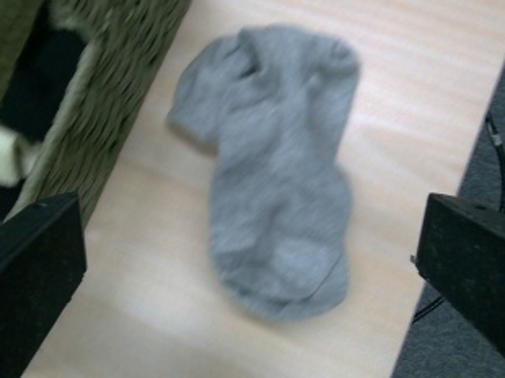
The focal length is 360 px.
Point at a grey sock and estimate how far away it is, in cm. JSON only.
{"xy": [276, 165], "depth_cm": 19.7}
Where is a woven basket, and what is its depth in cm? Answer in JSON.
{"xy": [109, 85], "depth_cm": 16.2}
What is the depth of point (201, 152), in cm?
20.4
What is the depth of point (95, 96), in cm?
15.4
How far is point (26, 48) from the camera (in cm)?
19.2
